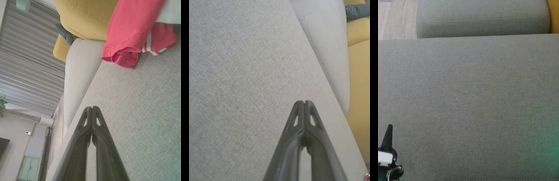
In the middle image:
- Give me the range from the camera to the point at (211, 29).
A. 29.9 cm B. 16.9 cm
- B
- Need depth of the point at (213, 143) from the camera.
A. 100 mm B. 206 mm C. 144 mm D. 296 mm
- C
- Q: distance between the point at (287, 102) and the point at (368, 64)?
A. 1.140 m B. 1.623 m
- A
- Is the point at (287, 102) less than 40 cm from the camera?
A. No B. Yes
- B
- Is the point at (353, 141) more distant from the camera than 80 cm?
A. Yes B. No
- B
